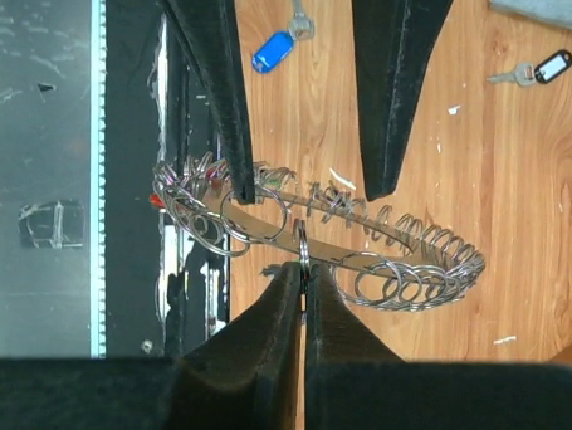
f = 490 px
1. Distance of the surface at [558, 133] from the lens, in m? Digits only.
0.500
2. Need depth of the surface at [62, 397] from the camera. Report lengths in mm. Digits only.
33
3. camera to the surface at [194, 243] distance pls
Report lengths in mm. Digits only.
487
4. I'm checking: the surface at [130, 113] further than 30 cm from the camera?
Yes.
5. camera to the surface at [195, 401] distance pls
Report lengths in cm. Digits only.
3.9
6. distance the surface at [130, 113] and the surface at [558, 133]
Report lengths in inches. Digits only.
17.3
